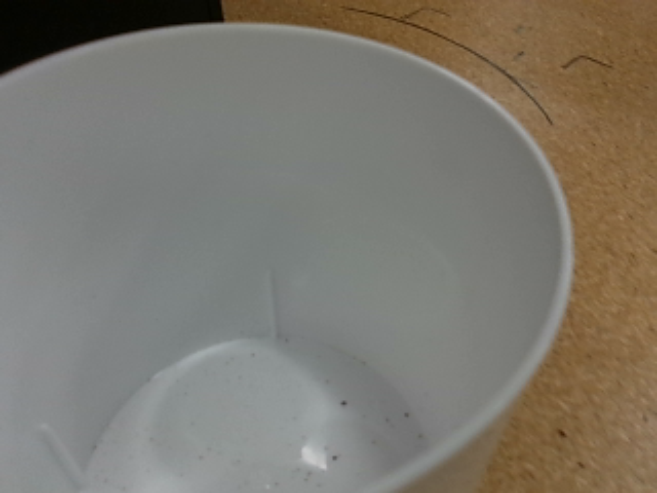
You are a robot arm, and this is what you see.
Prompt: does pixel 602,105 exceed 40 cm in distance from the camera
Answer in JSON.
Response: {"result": false}

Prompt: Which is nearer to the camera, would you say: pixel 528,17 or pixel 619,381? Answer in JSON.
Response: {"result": "pixel 619,381"}

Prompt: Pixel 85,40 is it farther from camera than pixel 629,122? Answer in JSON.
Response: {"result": false}

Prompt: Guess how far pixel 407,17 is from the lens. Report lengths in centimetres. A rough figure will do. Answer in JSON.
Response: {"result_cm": 38}

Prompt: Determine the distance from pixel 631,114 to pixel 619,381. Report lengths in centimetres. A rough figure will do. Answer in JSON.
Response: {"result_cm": 16}

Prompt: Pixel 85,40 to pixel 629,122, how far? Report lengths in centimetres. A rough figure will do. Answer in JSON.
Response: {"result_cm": 24}

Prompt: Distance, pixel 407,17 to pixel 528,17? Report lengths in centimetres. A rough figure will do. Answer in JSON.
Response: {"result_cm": 7}

